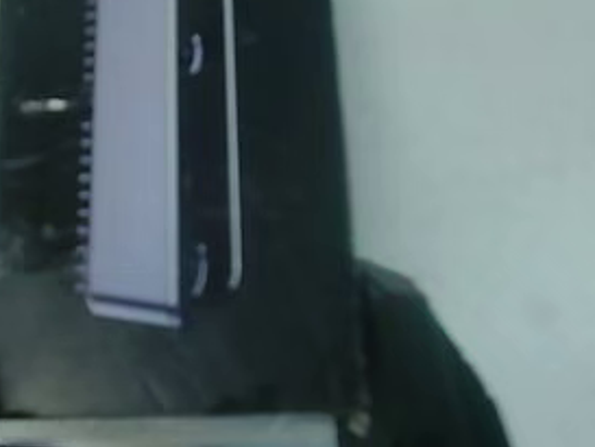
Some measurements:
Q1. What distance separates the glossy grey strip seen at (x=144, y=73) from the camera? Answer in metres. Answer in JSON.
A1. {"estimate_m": 0.107}

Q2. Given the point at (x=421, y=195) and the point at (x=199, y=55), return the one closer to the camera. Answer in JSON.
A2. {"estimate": "point at (x=199, y=55)"}

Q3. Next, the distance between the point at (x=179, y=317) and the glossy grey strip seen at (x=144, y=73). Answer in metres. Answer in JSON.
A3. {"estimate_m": 0.041}

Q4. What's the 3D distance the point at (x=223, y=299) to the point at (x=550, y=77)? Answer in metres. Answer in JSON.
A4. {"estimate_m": 0.111}

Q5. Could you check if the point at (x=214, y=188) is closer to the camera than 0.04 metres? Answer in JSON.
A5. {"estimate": false}

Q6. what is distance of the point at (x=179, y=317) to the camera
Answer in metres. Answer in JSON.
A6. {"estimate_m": 0.092}

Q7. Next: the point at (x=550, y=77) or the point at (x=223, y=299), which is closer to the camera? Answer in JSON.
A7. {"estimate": "point at (x=223, y=299)"}

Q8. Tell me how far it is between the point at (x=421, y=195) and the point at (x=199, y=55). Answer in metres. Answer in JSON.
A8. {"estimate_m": 0.068}

